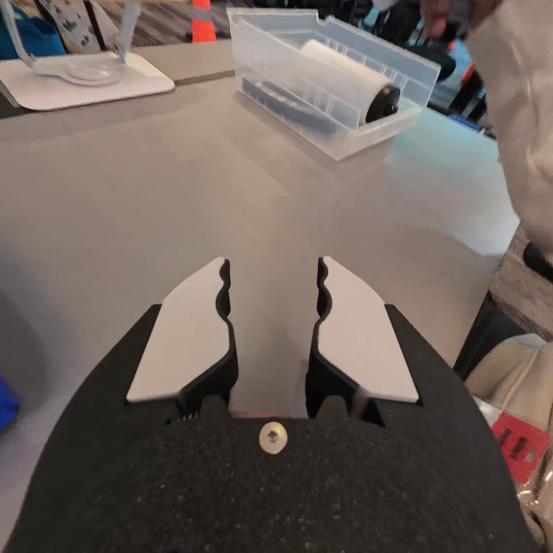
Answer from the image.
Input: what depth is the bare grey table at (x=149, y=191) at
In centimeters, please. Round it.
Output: Estimated at 27 cm.
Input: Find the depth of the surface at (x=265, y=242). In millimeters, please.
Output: About 256 mm from the camera.
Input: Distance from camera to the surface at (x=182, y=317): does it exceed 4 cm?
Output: Yes
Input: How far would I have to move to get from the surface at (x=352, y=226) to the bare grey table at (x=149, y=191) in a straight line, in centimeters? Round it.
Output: 25 cm
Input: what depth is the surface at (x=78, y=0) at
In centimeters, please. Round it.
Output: Maybe 146 cm.
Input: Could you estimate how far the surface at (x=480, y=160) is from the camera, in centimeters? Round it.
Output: Approximately 45 cm.
